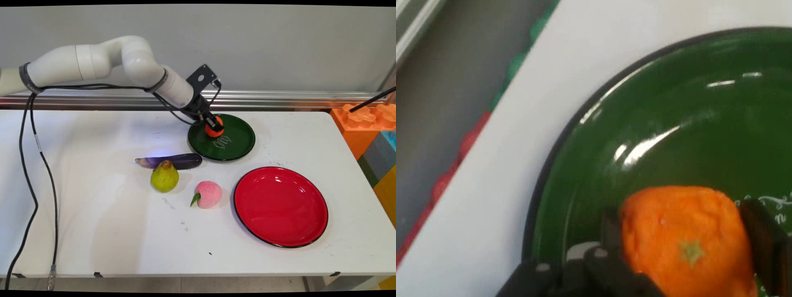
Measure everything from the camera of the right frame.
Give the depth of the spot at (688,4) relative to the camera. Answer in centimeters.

29.6

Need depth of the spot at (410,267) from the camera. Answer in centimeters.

25.5

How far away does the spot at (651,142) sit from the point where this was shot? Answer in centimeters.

26.3

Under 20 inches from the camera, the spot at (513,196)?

yep

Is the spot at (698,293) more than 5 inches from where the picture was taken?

yep

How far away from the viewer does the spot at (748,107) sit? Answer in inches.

10.4

